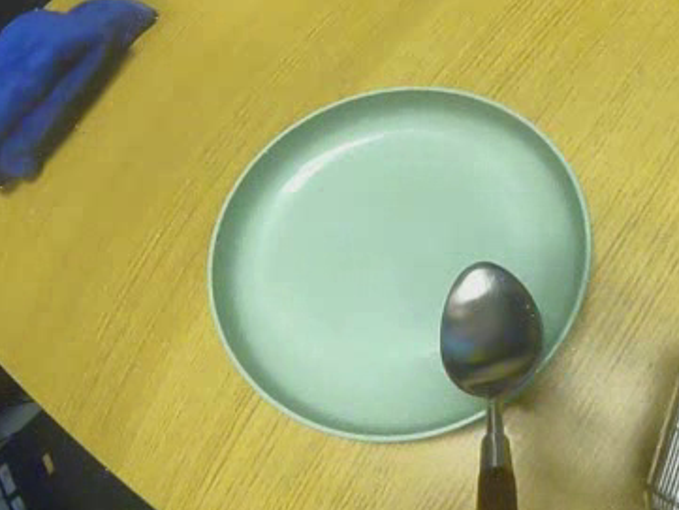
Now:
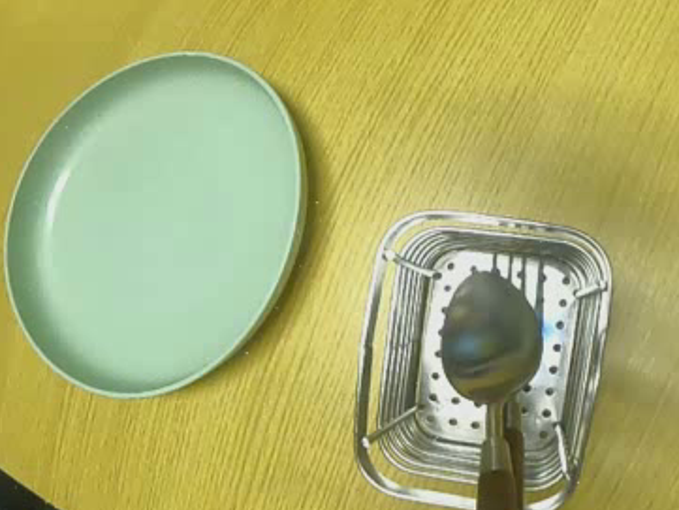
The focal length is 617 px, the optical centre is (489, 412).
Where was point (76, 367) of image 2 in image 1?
[278, 391]
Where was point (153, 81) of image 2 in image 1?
[413, 111]
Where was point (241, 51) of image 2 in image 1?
[505, 109]
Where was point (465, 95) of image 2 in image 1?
out of view
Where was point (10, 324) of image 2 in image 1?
[178, 330]
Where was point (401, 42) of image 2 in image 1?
[667, 140]
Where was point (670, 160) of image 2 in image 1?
out of view
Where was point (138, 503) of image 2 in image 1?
out of view
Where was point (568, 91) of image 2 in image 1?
out of view
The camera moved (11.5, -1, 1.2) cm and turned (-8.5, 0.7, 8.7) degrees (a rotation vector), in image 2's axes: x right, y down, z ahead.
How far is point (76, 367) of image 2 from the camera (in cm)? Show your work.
Match in image 1: (278, 391)
Lens distortion: too large to triangulate
Depth by eye ≈ 29.7 cm
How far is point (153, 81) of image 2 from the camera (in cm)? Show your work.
Match in image 1: (413, 111)
Lens distortion: too large to triangulate
Depth by eye ≈ 26.7 cm
